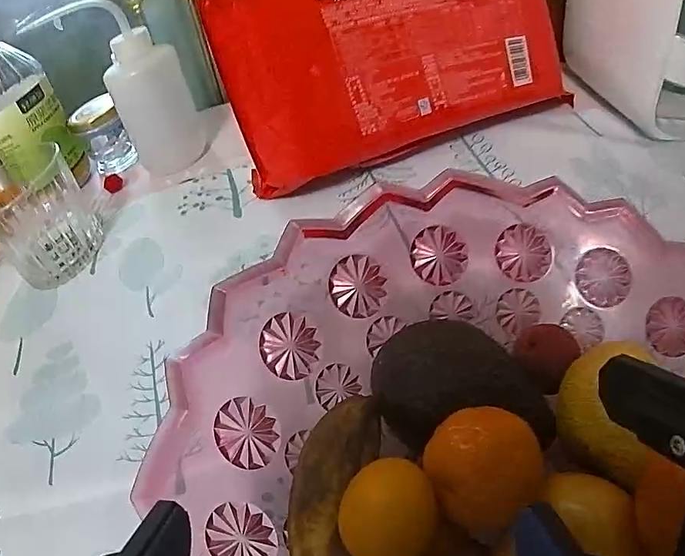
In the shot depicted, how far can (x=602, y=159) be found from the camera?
344 millimetres

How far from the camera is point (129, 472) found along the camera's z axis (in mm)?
214

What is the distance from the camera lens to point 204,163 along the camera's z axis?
15.19 inches

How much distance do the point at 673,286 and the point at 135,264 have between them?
33.0 cm

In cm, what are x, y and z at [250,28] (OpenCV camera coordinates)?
(-5.4, -15.5, 25.7)

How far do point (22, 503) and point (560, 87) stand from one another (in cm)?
50.8

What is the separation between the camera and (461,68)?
0.32 meters

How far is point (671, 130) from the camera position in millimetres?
356

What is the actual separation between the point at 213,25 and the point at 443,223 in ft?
0.61

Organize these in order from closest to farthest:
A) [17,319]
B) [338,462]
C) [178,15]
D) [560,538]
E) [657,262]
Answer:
[560,538] < [338,462] < [657,262] < [17,319] < [178,15]

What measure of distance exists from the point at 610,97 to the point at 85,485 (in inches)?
20.40

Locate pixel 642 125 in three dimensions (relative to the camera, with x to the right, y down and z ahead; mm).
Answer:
(268, -156, 359)

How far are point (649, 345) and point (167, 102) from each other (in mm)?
367

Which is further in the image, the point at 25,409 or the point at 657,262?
the point at 25,409

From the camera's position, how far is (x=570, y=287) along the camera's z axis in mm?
220

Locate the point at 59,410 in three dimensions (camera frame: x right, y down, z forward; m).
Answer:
(-0.174, 0.072, 0.244)

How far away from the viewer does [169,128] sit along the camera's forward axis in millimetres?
360

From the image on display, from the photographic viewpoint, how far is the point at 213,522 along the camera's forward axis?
146 millimetres

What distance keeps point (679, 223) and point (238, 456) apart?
34.0cm

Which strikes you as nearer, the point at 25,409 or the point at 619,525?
the point at 619,525

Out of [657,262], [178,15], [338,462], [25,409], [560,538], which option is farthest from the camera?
[178,15]

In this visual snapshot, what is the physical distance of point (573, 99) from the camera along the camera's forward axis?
0.40 m

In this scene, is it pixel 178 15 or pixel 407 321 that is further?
pixel 178 15
